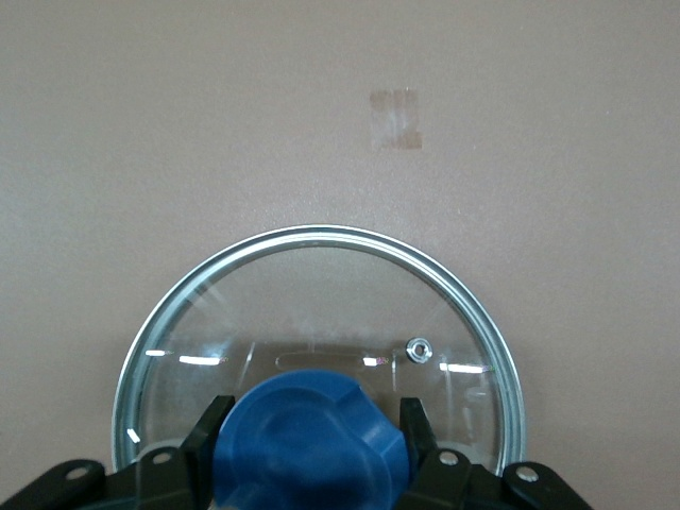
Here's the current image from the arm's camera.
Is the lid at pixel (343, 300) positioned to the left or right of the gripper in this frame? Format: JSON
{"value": "right"}
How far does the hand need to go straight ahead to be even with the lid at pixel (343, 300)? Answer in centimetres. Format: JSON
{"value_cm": 2.2}
